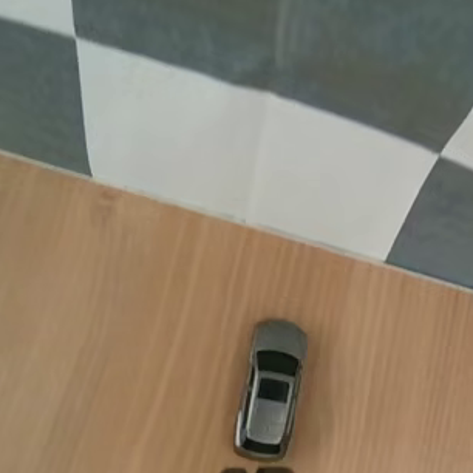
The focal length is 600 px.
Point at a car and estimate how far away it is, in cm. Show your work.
Pixel: (266, 415)
Edges: (258, 460), (284, 321)
Size in the image = sqrt((284 - 258)**2 + (460 - 321)**2) = 141 px
Actual size ~ 6.6 cm
Distance = focal length * actual size / size in the image = 600 * 6.6 / 141 = 28.1 cm
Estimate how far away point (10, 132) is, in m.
0.29
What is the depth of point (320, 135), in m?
0.26
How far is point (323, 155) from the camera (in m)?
0.27
